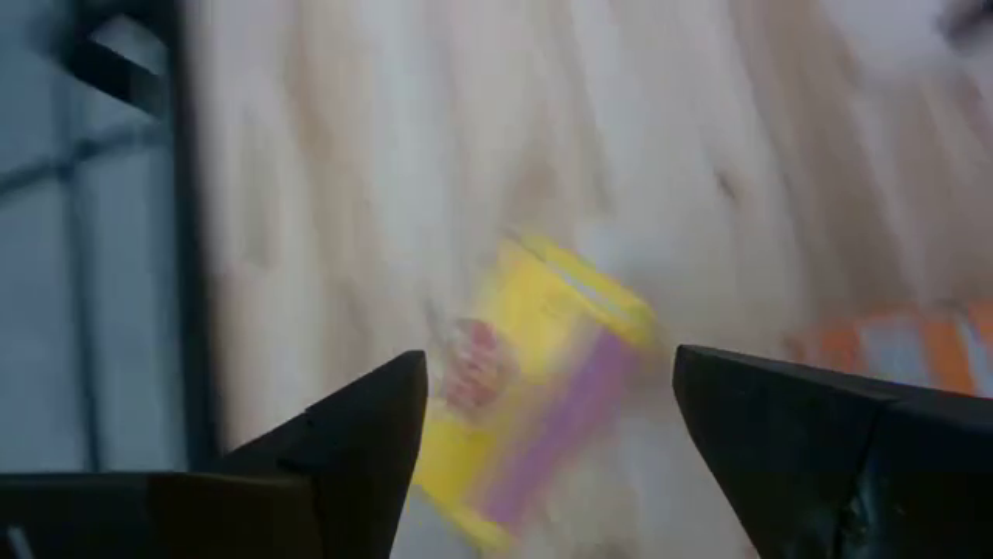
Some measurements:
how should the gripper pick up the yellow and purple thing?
close the fingers gently on its opposite sides so it doesn't get crushed.
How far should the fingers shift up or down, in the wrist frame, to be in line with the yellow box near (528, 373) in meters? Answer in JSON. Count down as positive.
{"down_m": 0.004}
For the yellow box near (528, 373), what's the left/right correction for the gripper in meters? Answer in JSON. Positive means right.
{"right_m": -0.004}
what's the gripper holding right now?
it doesn't look like it's holding anything, the fingers are open.
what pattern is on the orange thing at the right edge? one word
stripes
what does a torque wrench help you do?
it helps you tighten a bolt to a set amount of torque.
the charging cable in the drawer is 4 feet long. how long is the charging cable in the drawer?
it's 4 feet long.
